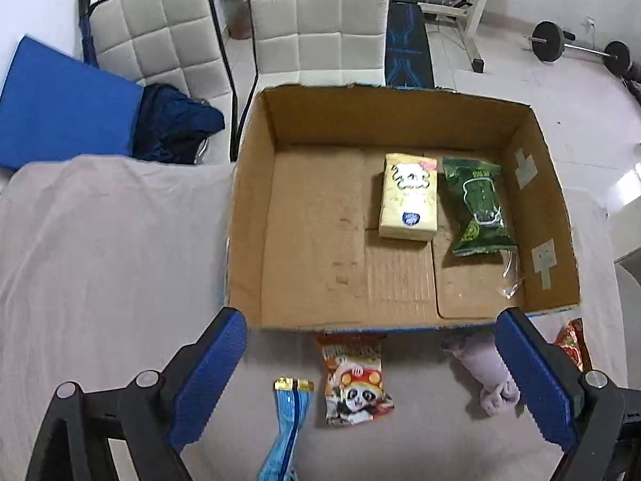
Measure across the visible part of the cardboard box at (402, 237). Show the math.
Real size ~ 25.1 cm
Opposite edges: (401, 90), (403, 329)
Size in pixels = sqrt((403 - 401)**2 + (329 - 90)**2) = 239 px
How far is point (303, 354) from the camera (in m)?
0.308
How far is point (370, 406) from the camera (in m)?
0.279
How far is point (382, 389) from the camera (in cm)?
28.9
